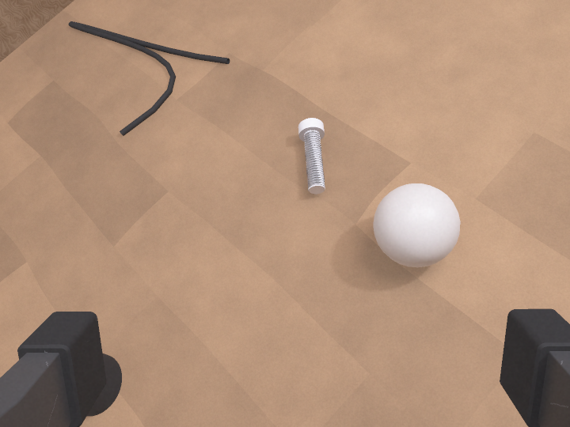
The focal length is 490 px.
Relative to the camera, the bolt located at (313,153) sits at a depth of 11.2 in.
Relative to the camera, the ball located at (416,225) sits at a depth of 8.6 in.
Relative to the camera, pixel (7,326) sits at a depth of 11.9 in.
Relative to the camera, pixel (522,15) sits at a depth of 12.0 in.
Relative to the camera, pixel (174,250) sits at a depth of 11.6 in.
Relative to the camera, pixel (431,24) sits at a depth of 12.6 in.
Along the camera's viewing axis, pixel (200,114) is 13.4 in out.
